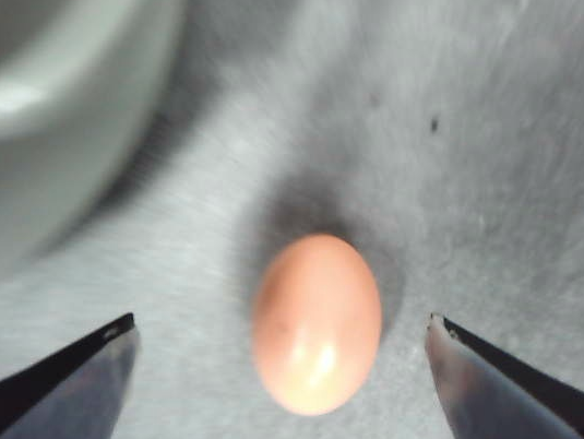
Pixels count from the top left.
Euclidean distance the egg at pixel (318, 322) to the surface at (535, 327):
0.09 meters
the surface at (200, 98) to the surface at (444, 366) straight line:
0.14 meters
closer: the egg at pixel (318, 322) or the surface at (444, 366):
the surface at (444, 366)
estimated depth of the surface at (87, 218):
0.20 meters
the surface at (87, 218) to the surface at (491, 40) dist:
0.17 meters
